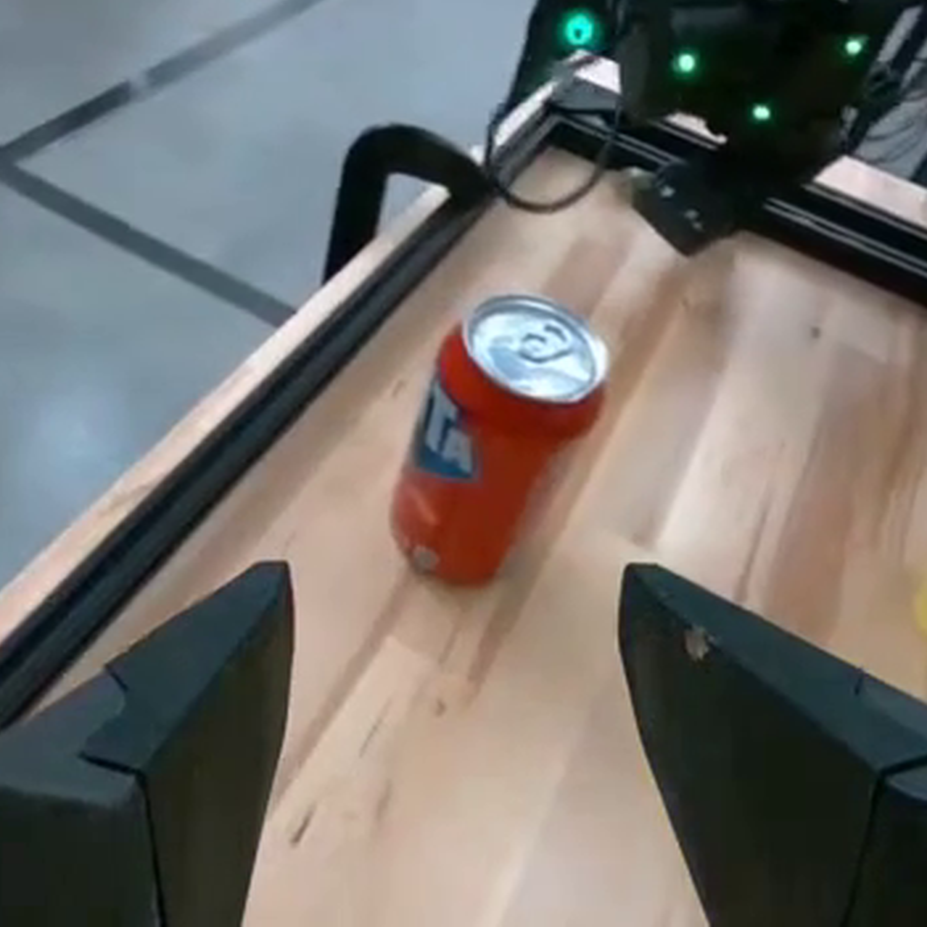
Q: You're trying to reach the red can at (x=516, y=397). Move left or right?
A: right
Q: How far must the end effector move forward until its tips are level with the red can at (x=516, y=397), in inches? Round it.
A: 7
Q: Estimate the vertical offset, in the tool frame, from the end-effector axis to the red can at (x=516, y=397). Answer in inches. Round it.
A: 1 down
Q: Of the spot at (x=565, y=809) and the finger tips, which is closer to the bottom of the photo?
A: the spot at (x=565, y=809)
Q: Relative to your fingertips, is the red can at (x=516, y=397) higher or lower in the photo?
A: higher
